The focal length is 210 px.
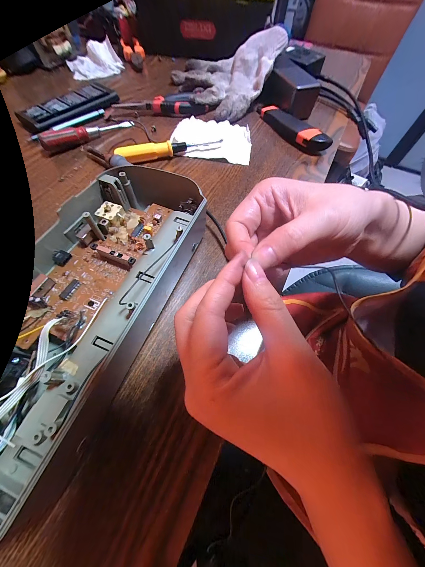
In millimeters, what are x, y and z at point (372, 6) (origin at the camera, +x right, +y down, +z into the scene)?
(514, -891, 684)

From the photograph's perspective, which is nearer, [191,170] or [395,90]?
[191,170]

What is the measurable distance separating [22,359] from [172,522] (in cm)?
16.0

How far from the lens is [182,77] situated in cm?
40.8

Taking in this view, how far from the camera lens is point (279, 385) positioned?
88 mm

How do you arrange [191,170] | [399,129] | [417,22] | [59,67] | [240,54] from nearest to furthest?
[191,170], [240,54], [59,67], [417,22], [399,129]

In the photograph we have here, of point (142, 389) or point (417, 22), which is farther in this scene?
point (417, 22)

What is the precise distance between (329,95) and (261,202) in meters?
0.453

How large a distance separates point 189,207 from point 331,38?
100.8cm

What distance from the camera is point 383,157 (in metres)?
1.367

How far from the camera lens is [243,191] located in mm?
296

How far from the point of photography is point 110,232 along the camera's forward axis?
217 mm

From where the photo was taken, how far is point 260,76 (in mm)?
373

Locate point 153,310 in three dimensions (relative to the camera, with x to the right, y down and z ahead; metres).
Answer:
(-0.056, 0.026, 0.203)

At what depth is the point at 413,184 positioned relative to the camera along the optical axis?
4.830 ft

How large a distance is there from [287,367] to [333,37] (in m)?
1.152

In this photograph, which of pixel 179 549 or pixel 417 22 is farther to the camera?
pixel 417 22

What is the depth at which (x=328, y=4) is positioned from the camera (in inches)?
25.56

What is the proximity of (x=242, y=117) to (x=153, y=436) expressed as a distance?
47.8cm

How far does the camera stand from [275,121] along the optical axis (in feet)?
1.211

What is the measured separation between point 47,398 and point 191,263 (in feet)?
0.526

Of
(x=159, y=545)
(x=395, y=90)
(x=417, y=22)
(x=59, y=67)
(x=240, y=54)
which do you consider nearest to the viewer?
(x=159, y=545)

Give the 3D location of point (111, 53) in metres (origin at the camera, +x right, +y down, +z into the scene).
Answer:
(-0.222, -0.505, 0.468)
